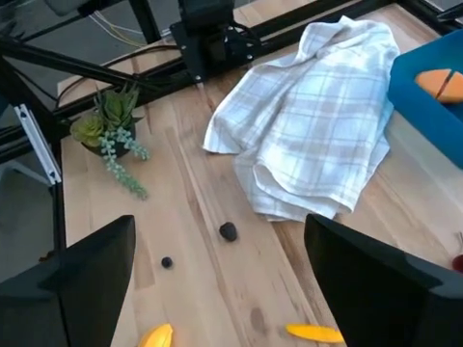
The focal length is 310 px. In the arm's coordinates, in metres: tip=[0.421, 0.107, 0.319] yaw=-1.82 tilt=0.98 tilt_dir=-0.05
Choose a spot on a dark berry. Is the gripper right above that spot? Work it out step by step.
Dark berry: at (228, 230)
Going straight down, the gripper lands at: (279, 337)
Error right in the image ≈ -0.050 m
Error up in the image ≈ 0.132 m
Image right, in the arm's axes = (cos(yaw), sin(yaw)) = (cos(-1.82), sin(-1.82)) = (-0.247, -0.969)
Image up, in the arm's axes = (-sin(yaw), cos(yaw)) = (0.969, -0.247)
Move = error right × image right + error up × image up = -0.050 × (-0.247, -0.969) + 0.132 × (0.969, -0.247) = (0.140, 0.016) m
New position = tip + move = (0.421, 0.107) + (0.140, 0.016) = (0.561, 0.123) m
Length of the move = √(0.140² + 0.016²) = 0.141 m
Lined up (within 0.02 m)? 0.141 ≥ 0.02, so no
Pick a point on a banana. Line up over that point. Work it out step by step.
Banana: at (315, 333)
Going straight down, the gripper lands at: (279, 337)
Error right in the image ≈ 0.042 m
Error up in the image ≈ 0.002 m
Image right, in the arm's axes = (cos(yaw), sin(yaw)) = (cos(-1.82), sin(-1.82)) = (-0.247, -0.969)
Image up, in the arm's axes = (-sin(yaw), cos(yaw)) = (0.969, -0.247)
Move = error right × image right + error up × image up = 0.042 × (-0.247, -0.969) + 0.002 × (0.969, -0.247) = (-0.008, -0.041) m
New position = tip + move = (0.421, 0.107) + (-0.008, -0.041) = (0.413, 0.066) m
Length of the move = √((-0.008)² + (-0.041)²) = 0.042 m
Lined up to begin with (within 0.02 m)? 0.042 ≥ 0.02, so no
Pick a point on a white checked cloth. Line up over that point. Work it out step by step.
White checked cloth: at (300, 119)
Going straight down, the gripper lands at: (279, 337)
Error right in the image ≈ 0.078 m
Error up in the image ≈ 0.305 m
Image right, in the arm's axes = (cos(yaw), sin(yaw)) = (cos(-1.82), sin(-1.82)) = (-0.247, -0.969)
Image up, in the arm's axes = (-sin(yaw), cos(yaw)) = (0.969, -0.247)
Move = error right × image right + error up × image up = 0.078 × (-0.247, -0.969) + 0.305 × (0.969, -0.247) = (0.276, -0.151) m
New position = tip + move = (0.421, 0.107) + (0.276, -0.151) = (0.697, -0.044) m
Length of the move = √(0.276² + (-0.151)²) = 0.315 m
Lined up to begin with (within 0.02 m)? 0.315 ≥ 0.02, so no
